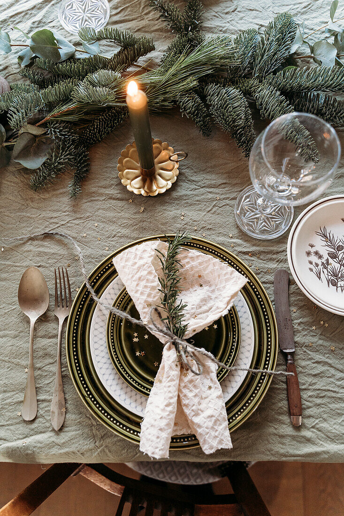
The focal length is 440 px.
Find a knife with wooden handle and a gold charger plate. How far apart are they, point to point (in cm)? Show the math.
Knife with wooden handle: at (287, 341), depth ≈ 57.6 cm
Gold charger plate: at (128, 417), depth ≈ 54.2 cm
Gap in the image plane ≈ 22.4 cm
Depth gap = 57.6 − 54.2 = 3.4 cm
Total distance = √(gap in the image plane² + depth gap²) = √(22.4² + 3.4²) = 22.7 cm
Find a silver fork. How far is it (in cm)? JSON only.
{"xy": [61, 314], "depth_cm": 59.4}
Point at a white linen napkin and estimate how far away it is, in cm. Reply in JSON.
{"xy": [172, 381], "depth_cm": 49.8}
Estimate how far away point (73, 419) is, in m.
0.566
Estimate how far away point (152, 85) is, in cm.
62.1
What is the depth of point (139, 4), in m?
0.702
